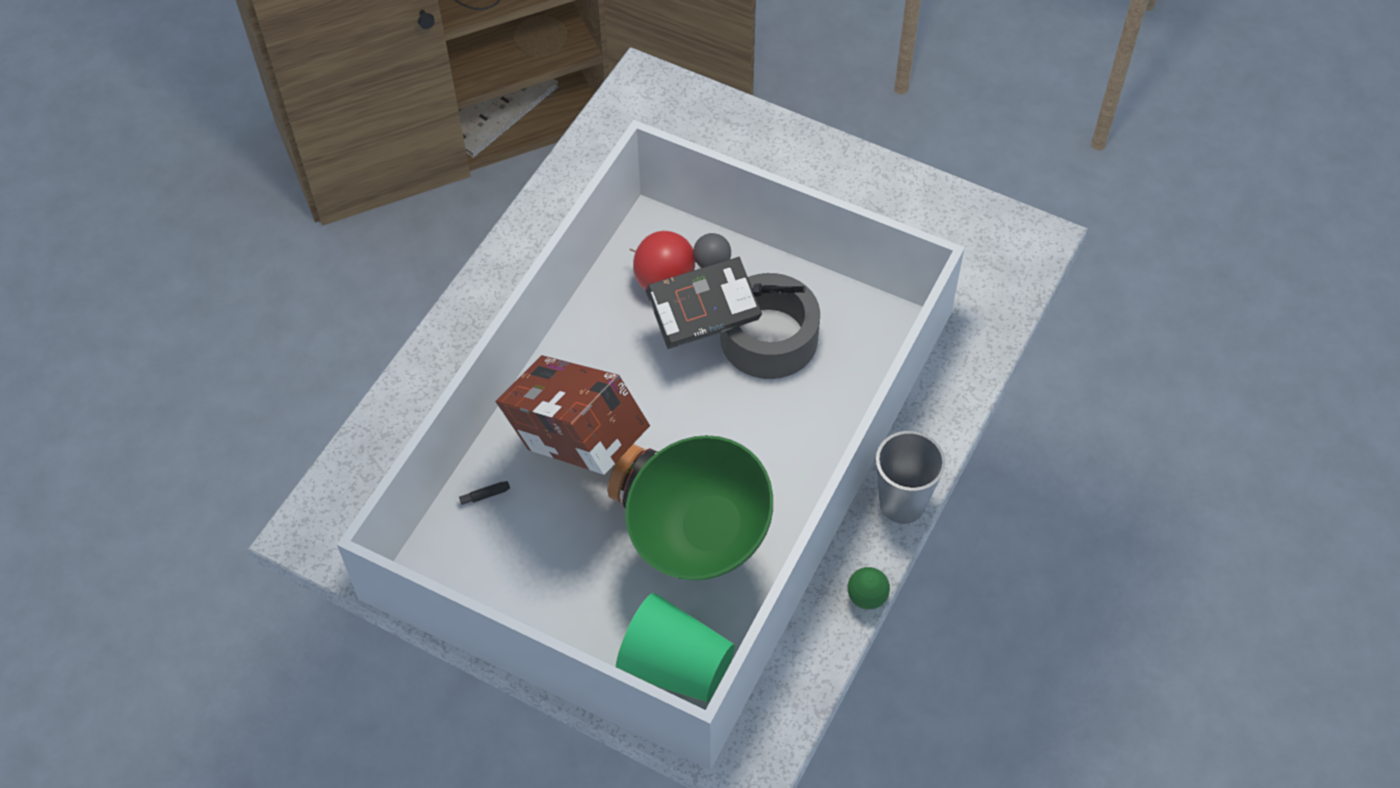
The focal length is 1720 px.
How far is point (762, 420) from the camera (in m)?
1.85
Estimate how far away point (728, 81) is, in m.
2.94
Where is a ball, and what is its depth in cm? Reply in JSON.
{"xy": [711, 250], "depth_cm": 188.3}
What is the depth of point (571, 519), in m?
1.79
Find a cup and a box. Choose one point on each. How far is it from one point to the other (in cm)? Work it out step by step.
Cup: at (910, 470), depth ≈ 178.7 cm
Box: at (703, 302), depth ≈ 183.5 cm
Gap in the image plane ≈ 27.9 cm
Depth gap = 183.5 − 178.7 = 4.8 cm
Straight-line distance = √(gap in the image plane² + depth gap²) = √(27.9² + 4.8²) = 28.3 cm
